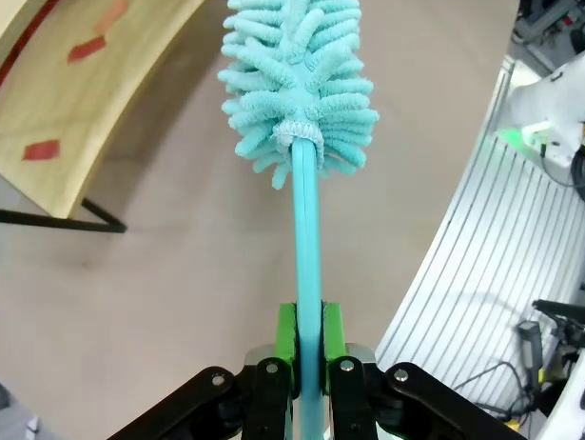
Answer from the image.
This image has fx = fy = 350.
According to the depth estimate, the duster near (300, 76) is 12.6cm from the camera.
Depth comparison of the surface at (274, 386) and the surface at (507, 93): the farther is the surface at (507, 93).
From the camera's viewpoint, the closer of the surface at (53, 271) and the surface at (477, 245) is the surface at (53, 271).
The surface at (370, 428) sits 7.8cm from the camera.
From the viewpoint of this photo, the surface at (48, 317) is 43.1cm away.
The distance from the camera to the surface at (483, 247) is 62.4cm.
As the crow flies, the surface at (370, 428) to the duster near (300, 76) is 12.1cm.
